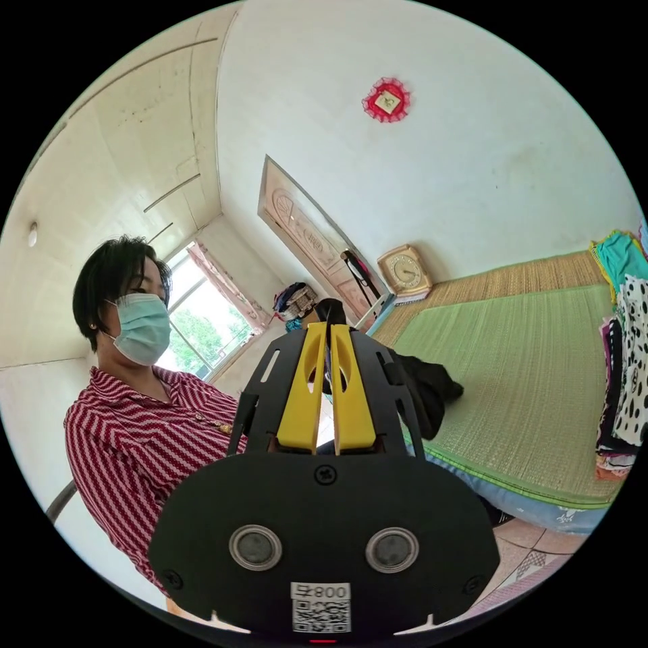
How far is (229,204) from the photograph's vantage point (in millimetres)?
2404

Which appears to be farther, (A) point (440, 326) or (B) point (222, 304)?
(B) point (222, 304)

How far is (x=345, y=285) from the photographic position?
213.6cm

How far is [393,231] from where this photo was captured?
1.138 m

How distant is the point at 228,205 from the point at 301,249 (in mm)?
1685

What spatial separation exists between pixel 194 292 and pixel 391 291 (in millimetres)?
3540

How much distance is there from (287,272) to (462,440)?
9.959 ft

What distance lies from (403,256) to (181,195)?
2885 millimetres

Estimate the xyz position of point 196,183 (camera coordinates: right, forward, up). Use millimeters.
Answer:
(-1782, 1725, 1988)

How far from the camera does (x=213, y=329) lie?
10.620ft

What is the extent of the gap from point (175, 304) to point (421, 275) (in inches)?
160.59

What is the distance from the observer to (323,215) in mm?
1464

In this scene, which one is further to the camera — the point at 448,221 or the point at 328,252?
the point at 328,252

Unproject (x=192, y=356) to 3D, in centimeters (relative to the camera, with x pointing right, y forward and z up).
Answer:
(-263.4, 314.6, -51.5)

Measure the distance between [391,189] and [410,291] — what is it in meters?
0.722

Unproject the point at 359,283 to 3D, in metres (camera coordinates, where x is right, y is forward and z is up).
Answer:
(0.298, 1.699, 0.428)

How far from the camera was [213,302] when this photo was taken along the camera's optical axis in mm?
3221

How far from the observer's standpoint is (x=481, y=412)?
43.4cm

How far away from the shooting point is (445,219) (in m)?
0.817

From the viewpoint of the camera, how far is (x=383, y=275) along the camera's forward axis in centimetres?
140.9

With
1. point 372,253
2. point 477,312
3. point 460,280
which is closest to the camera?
point 477,312

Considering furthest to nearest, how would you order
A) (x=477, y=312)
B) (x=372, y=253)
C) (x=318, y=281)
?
(x=318, y=281) → (x=372, y=253) → (x=477, y=312)

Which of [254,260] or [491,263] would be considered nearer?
[491,263]
